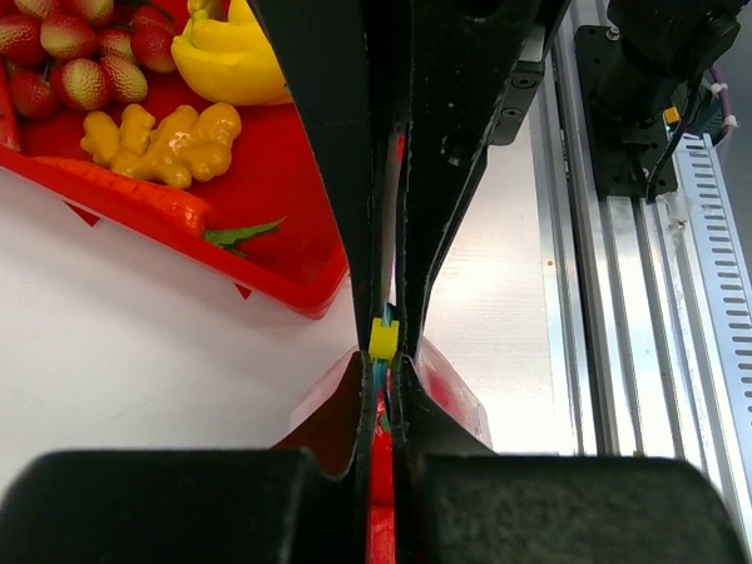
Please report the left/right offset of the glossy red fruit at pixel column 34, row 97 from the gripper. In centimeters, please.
Left 30.2 cm.
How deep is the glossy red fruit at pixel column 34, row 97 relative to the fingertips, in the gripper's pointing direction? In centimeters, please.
31.1 cm.
